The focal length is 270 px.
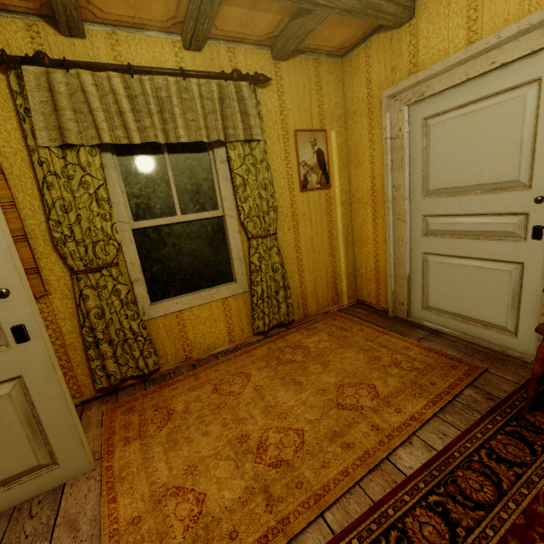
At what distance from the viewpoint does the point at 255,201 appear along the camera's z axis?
2.69 meters

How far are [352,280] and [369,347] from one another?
1.19m

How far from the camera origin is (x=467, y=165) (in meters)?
2.23

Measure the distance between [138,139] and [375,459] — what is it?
2.70 meters

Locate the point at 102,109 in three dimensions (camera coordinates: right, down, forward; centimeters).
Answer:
(-123, -118, 197)

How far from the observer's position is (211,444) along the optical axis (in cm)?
176

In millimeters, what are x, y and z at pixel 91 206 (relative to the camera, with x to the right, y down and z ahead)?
(-1379, -503, 2076)

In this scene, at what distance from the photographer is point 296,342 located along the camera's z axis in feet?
9.46

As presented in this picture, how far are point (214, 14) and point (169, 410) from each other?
9.68ft

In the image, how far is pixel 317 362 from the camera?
8.13ft

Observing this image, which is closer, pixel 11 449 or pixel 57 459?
pixel 11 449

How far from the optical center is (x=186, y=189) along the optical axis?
2576mm

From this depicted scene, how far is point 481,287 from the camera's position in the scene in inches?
92.4

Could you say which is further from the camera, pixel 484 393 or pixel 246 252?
pixel 246 252

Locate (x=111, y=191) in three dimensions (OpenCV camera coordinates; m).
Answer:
(-1.30, -0.65, 2.21)

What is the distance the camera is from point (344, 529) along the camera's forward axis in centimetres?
123

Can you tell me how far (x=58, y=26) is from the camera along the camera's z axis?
1.92 m

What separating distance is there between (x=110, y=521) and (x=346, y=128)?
12.6ft

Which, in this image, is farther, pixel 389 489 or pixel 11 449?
pixel 11 449

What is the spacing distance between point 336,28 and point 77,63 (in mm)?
2178

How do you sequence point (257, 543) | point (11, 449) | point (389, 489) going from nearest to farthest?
1. point (257, 543)
2. point (389, 489)
3. point (11, 449)

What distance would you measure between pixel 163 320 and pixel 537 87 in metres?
3.33

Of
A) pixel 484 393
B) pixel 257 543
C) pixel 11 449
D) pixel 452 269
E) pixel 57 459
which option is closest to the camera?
pixel 257 543
